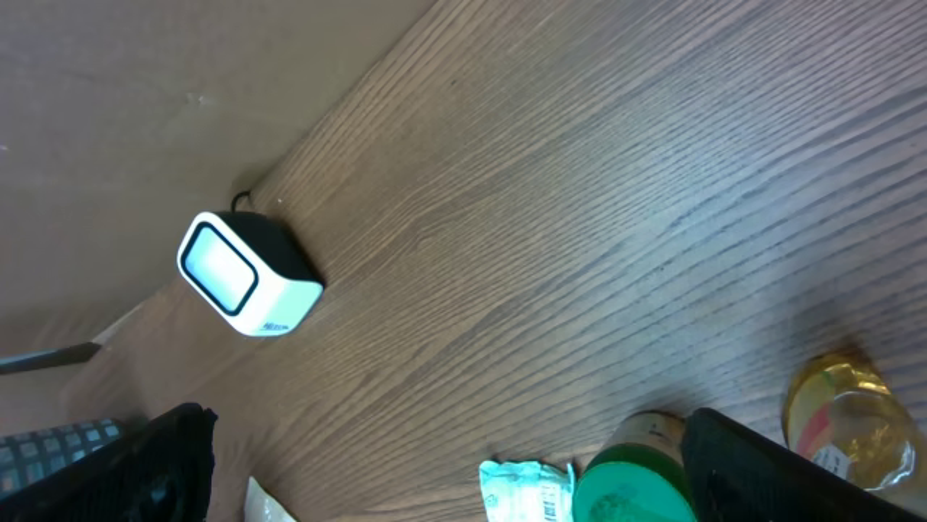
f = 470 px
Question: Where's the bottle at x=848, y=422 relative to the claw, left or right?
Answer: right

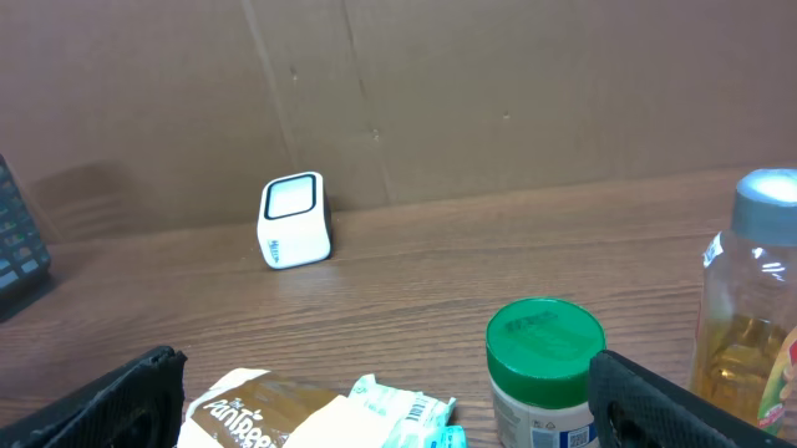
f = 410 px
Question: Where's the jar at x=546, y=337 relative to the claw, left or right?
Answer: right

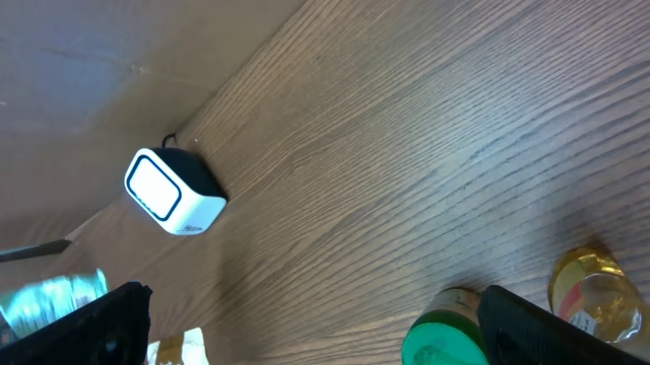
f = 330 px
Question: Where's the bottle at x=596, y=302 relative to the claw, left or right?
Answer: right

